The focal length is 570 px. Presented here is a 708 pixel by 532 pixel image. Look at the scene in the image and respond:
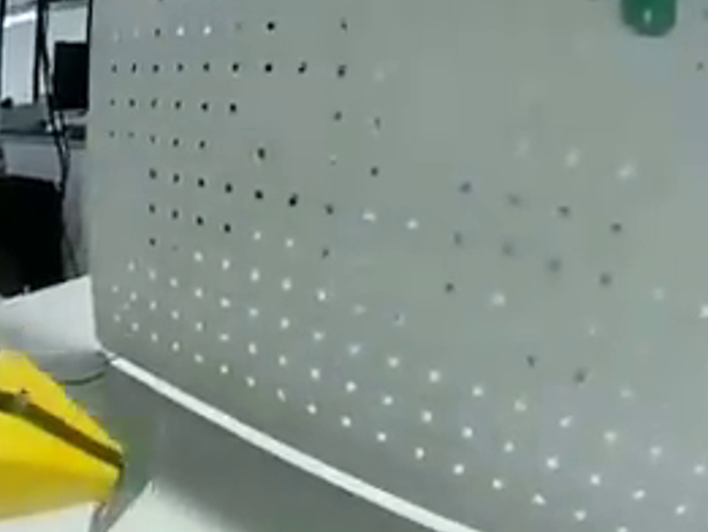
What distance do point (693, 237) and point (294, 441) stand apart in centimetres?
27.9

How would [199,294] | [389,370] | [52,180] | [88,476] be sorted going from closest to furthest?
[88,476], [389,370], [199,294], [52,180]

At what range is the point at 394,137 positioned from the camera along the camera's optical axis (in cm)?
29.1

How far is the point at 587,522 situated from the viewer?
27.6 cm

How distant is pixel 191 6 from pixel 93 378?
314 mm

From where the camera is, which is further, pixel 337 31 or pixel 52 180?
pixel 52 180

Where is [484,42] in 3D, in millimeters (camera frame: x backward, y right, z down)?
(-255, 63, -107)

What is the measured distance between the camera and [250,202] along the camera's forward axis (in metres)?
0.352

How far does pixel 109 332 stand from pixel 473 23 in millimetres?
389

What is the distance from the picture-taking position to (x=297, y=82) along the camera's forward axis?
315 millimetres

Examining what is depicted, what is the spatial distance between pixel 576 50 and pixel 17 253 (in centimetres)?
276.6

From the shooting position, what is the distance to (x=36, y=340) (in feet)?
1.634

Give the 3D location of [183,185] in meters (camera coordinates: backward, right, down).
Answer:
(-0.381, -0.117, -0.056)

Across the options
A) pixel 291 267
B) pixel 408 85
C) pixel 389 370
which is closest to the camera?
pixel 408 85

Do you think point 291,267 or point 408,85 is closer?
point 408,85

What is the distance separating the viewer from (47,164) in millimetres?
2545

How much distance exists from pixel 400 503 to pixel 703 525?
0.617 feet

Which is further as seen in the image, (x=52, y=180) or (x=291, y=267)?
(x=52, y=180)

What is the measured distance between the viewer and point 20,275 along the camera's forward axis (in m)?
2.424

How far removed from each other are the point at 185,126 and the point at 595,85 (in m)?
0.260

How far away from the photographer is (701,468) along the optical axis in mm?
237

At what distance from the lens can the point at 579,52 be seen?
0.766 ft

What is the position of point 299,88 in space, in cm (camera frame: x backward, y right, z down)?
(-31.5, -3.0, -10.2)
